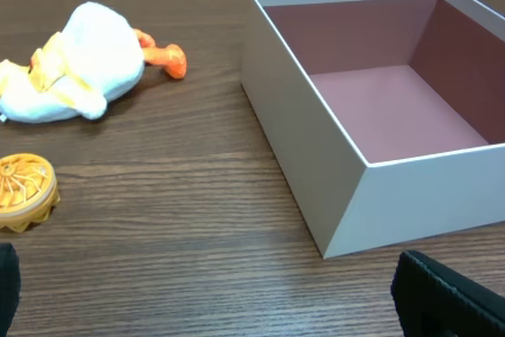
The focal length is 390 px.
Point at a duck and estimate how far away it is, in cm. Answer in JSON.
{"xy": [84, 70], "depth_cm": 30.3}
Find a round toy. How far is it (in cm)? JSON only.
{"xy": [16, 196], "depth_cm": 24.4}
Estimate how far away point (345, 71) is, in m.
0.39
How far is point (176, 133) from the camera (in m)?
0.33
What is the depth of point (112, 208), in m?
0.27
